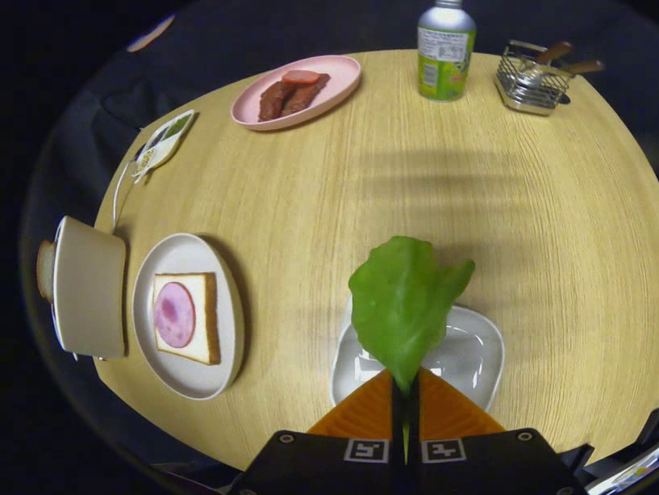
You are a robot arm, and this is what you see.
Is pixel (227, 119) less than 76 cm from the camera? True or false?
True.
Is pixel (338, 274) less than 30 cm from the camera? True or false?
True.
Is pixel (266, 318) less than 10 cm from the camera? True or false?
False.
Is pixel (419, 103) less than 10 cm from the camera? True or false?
False.
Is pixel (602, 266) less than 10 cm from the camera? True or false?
False.
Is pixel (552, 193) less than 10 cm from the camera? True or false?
False.
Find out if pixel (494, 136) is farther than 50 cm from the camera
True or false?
False.
